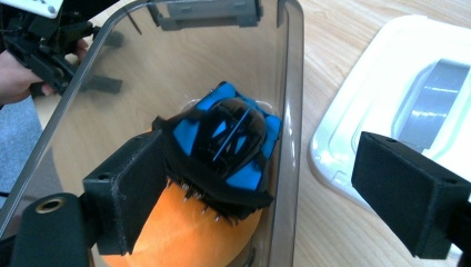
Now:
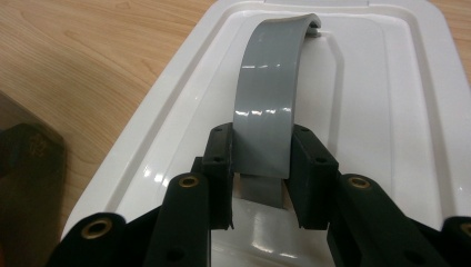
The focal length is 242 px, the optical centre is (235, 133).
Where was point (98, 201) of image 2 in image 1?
[314, 158]
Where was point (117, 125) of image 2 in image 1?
[314, 109]
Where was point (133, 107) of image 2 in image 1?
[328, 100]
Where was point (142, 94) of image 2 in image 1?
[335, 92]
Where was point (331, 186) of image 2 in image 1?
on the gripper
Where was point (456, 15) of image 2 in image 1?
out of view
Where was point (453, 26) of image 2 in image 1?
out of view
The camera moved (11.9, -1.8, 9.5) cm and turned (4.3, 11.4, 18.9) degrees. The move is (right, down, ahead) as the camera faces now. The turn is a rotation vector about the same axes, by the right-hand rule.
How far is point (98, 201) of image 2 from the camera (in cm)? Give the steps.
In image 1: (314, 158)
Lens distortion: small
With the camera's turn undone = (314, 158) rotated by (-4.3, -11.4, -18.9) degrees = (271, 156)
Shift in x = 271 - 98 = 173 px
Pixels from centre = 271 - 235 = 36 px
Depth = (focal length * move right - pixels from centre * move ahead) / shift = (242 * 11.9 - 36 * 9.5) / 173 = (2879.8 - 342) / 173 = 2537.8 / 173 = 14.7 cm
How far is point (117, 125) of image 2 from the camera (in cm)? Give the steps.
In image 1: (314, 109)
Lens distortion: small
With the camera's turn undone = (314, 109) rotated by (-4.3, -11.4, -18.9) degrees = (255, 112)
Shift in x = 255 - 117 = 138 px
Pixels from centre = 255 - 235 = 20 px
Depth = (focal length * move right - pixels from centre * move ahead) / shift = (242 * 11.9 - 20 * 9.5) / 138 = (2879.8 - 190) / 138 = 2689.8 / 138 = 19.5 cm
